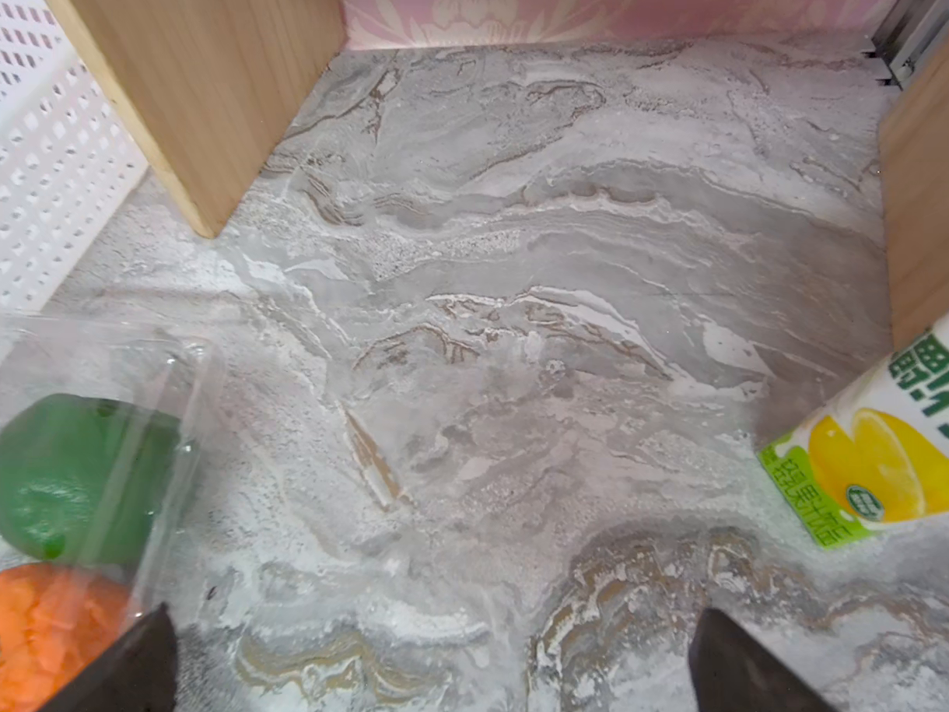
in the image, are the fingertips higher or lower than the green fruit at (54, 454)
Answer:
Lower
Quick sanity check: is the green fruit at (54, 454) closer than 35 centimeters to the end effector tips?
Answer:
Yep
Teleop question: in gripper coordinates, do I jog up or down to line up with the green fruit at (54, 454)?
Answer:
Down
